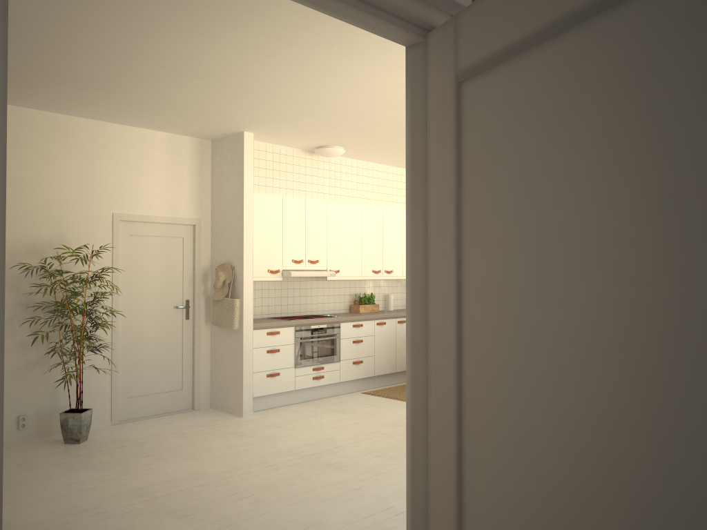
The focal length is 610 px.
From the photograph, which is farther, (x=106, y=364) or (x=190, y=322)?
(x=190, y=322)

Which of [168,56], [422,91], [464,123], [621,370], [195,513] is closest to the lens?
[621,370]

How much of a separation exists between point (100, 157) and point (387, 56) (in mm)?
3170

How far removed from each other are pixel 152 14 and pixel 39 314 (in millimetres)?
3172

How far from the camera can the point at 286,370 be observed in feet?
21.8

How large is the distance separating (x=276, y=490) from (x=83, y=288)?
9.31 feet

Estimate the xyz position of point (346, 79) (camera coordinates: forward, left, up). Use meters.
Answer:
(4.55, 0.05, 1.35)

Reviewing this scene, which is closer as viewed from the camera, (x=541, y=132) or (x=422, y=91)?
(x=541, y=132)

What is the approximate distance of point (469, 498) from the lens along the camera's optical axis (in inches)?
45.9

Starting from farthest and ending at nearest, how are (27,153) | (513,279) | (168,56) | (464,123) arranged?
(27,153), (168,56), (464,123), (513,279)

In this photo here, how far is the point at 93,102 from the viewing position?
518 cm

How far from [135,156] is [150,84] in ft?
5.01

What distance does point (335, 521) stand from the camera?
3592 millimetres

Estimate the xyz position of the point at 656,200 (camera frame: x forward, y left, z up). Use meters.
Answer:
(0.79, -0.39, 0.08)

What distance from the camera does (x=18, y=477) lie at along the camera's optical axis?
4.37 m

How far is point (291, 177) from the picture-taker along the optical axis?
277 inches

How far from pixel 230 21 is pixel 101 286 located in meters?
3.26

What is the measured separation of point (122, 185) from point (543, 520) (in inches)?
225

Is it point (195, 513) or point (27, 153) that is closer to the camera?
point (195, 513)

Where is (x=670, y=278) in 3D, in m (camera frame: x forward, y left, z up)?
(0.77, -0.40, -0.02)

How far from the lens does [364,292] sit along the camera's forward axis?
27.4 ft

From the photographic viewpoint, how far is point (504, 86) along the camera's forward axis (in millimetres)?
1076

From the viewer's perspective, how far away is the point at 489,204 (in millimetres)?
1114
